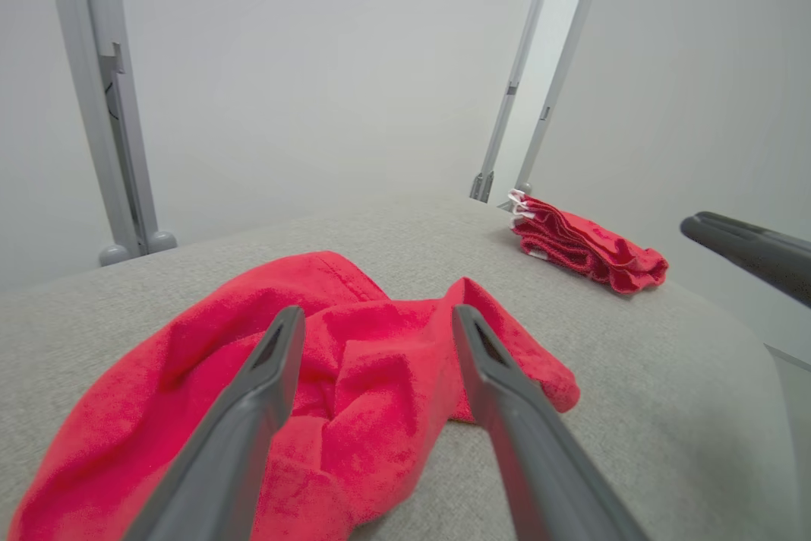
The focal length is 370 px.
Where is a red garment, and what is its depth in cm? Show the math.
Pixel: (563, 238)
Edges: (513, 218), (663, 281)
Apparent size = √((663 − 513)² + (281 − 218)²) = 163 px
Physical size ≈ 17.6 cm
Depth = focal length × physical size ÷ apparent size = 370 × 17.6 ÷ 163 = 40.0 cm
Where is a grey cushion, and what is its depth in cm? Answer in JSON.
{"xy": [678, 422], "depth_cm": 24.7}
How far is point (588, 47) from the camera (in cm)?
90.2
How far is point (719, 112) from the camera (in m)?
0.76
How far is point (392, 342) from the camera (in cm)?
19.0
